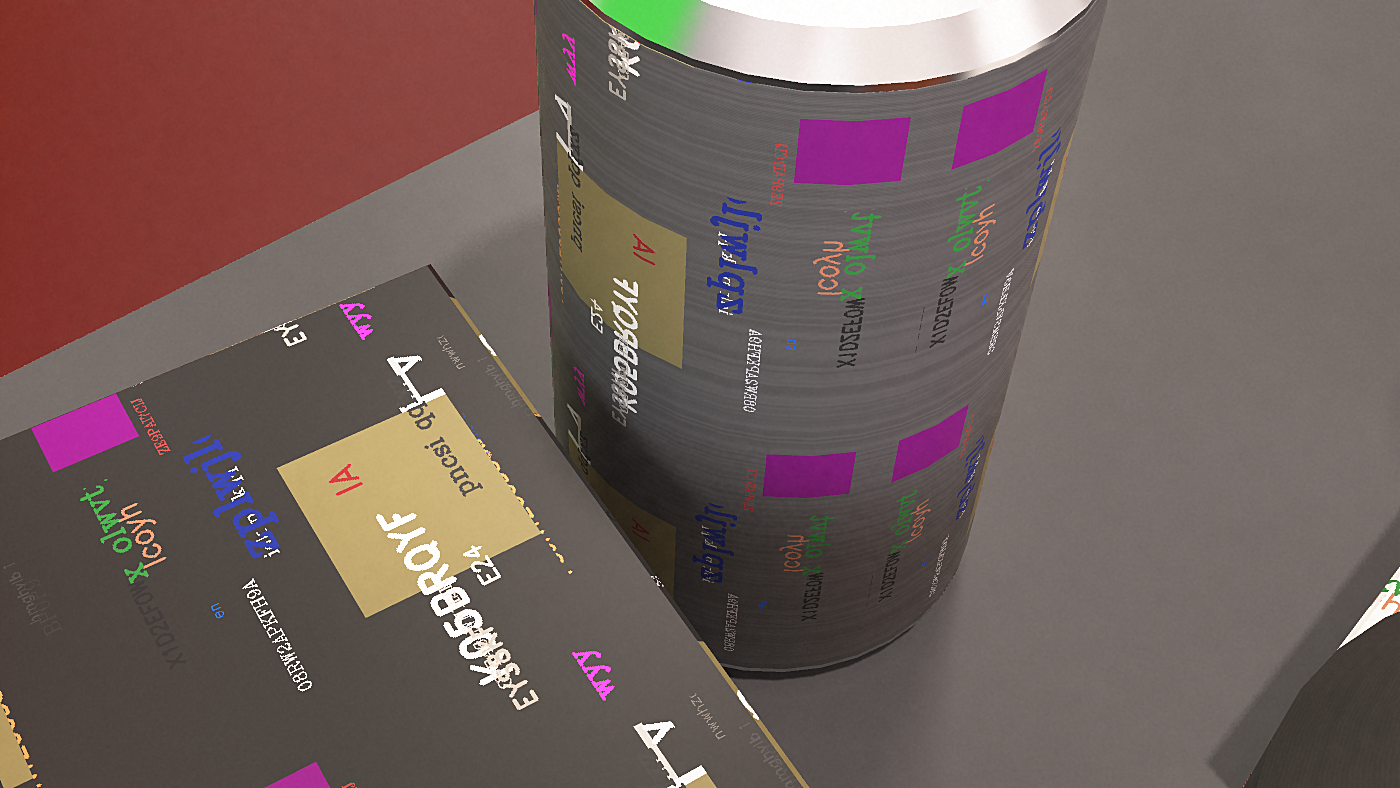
Question: Which is further into the scene, pixel column 1261, row 242 or pixel column 532, row 469?
Answer: pixel column 1261, row 242

Question: At what distance from the camera does pixel column 364, row 694 appear? Round it.
Answer: approx. 18 centimeters

Question: In this picture, how far from the camera is pixel column 686, row 100? Round it.
Answer: approx. 18 centimeters

